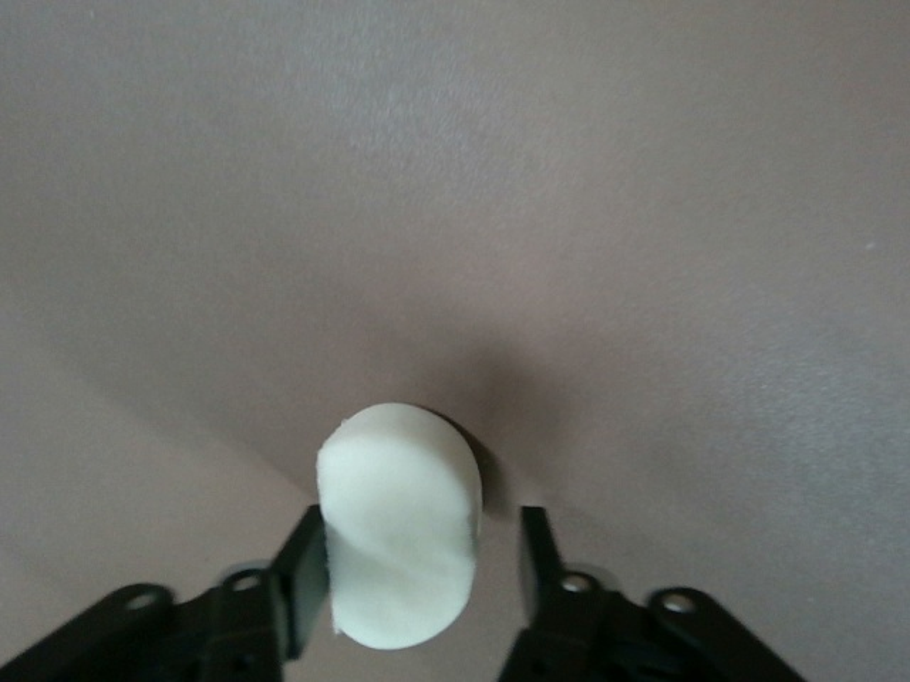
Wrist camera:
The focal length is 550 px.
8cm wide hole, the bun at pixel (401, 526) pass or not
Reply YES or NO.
YES.
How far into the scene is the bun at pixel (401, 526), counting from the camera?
14.0cm.
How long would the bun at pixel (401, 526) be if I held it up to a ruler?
6.5cm.
